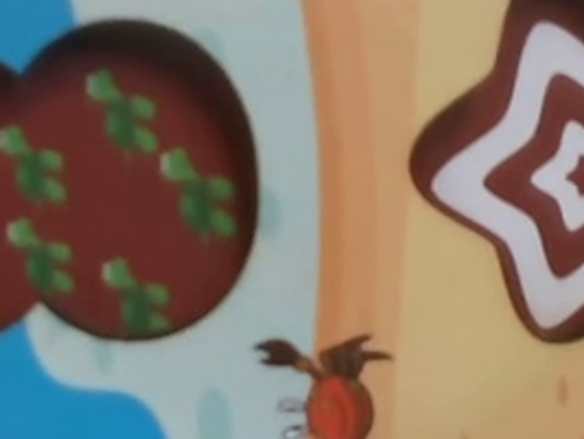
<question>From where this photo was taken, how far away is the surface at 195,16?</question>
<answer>Roughly 11.7 centimetres</answer>
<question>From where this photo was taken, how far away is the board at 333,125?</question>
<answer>Roughly 11.9 centimetres</answer>
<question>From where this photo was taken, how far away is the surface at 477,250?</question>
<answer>Roughly 12.2 centimetres</answer>
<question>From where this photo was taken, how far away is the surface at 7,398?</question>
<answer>Roughly 12.0 centimetres</answer>
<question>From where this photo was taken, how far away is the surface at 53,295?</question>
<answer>Roughly 12.0 centimetres</answer>
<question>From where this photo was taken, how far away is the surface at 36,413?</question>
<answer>Roughly 12.1 centimetres</answer>
